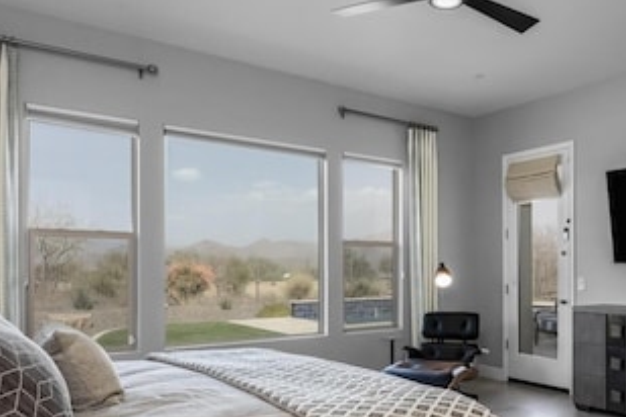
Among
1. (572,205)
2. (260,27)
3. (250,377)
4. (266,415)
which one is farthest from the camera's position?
(572,205)

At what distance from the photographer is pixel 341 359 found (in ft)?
16.7

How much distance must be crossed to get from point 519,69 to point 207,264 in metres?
3.06

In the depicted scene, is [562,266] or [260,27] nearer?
[260,27]

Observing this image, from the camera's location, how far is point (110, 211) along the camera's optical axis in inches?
176

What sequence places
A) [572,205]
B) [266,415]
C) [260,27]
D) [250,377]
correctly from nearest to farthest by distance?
[266,415]
[250,377]
[260,27]
[572,205]

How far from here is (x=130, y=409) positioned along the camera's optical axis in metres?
1.82

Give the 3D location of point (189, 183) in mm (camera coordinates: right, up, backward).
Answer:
(-929, 169, -4793)

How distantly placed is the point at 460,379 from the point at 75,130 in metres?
3.35

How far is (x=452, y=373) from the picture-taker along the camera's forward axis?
13.7ft

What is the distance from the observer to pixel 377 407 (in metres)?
1.55

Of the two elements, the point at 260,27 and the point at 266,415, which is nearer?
the point at 266,415

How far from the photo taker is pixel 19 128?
4.11 metres

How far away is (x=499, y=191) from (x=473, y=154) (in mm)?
592

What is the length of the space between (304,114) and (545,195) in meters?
2.41

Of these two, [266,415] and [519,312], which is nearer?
[266,415]

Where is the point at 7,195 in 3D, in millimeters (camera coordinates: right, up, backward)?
(-1869, 45, -3998)

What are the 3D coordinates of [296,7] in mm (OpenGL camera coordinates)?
(-60, 1266, -3888)

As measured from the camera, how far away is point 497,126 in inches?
234

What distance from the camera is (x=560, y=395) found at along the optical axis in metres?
4.86

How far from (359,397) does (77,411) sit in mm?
876

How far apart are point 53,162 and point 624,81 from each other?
4.53m

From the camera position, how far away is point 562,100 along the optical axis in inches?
207
